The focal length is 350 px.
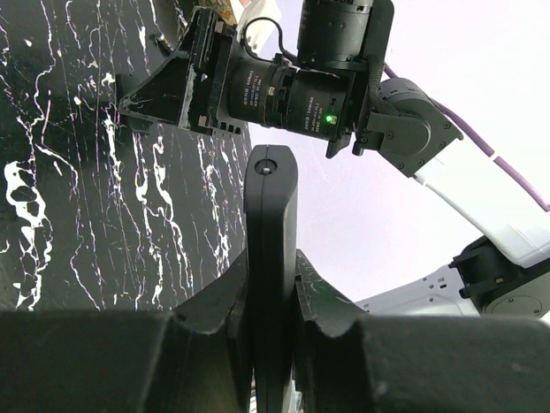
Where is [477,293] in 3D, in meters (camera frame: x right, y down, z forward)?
(0.229, 0.098, 0.385)

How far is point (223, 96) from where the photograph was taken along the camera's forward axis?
0.30 m

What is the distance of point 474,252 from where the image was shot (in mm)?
414

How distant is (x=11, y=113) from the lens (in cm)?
22.2

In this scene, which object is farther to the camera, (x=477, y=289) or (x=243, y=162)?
(x=243, y=162)

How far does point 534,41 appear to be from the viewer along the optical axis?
0.70 meters

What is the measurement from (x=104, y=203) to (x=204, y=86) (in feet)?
0.43

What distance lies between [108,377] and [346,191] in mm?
792

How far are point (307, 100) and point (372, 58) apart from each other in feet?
0.20

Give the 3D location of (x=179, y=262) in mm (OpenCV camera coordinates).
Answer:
(-111, 64, 397)

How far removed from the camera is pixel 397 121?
0.887 feet

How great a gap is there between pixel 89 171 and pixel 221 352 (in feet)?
0.88

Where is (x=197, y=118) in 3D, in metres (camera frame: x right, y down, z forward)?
(-0.068, -0.078, 0.306)

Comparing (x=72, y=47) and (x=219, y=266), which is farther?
(x=219, y=266)

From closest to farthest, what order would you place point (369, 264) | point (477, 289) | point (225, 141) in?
point (477, 289), point (225, 141), point (369, 264)

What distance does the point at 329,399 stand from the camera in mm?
57

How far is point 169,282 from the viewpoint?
0.37m

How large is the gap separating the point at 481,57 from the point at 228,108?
0.67 metres

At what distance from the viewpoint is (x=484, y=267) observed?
39.4 cm

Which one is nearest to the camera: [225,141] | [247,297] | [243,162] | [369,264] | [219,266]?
[247,297]

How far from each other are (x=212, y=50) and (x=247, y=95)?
1.80 inches

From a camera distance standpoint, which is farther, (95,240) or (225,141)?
(225,141)

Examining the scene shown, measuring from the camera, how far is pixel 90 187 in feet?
0.92
